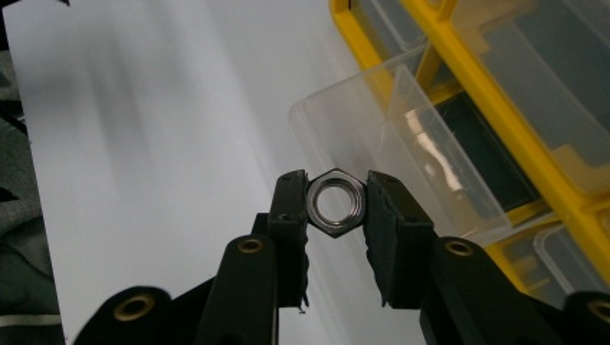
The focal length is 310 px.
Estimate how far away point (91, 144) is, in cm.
32.2
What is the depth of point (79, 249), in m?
0.29
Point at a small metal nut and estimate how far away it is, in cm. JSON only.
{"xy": [337, 178], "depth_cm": 11.4}
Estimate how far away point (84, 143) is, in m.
0.32
